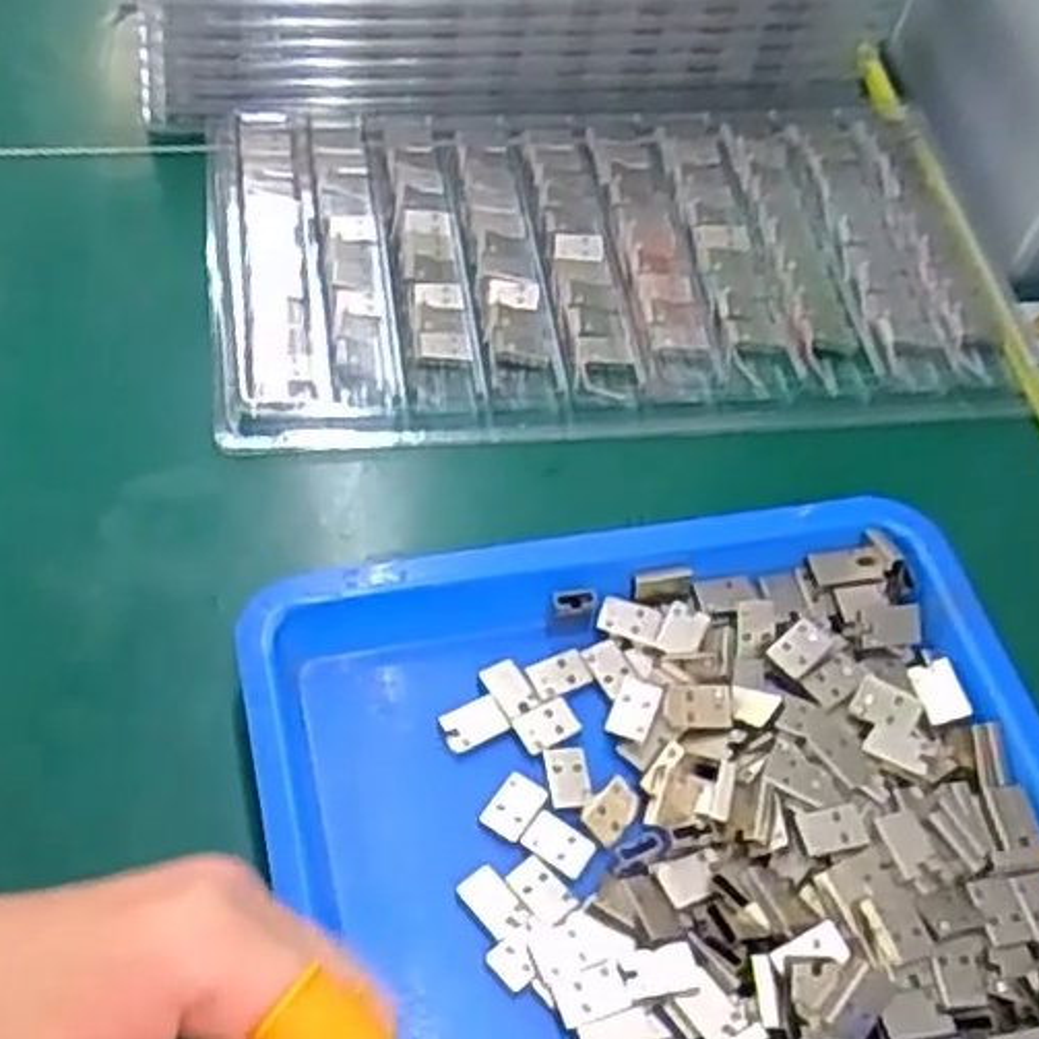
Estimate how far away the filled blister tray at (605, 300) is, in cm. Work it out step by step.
Opposite edges: (210, 290), (979, 274)
Physical span ≈ 28.8 cm
Span in pixels = √((979 − 210)² + (290 − 274)²) = 769 px
Focal length ≈ 1240 px
Depth = focal length × physical span / span in pixels = 1240 × 28.8 / 769 = 46.4 cm
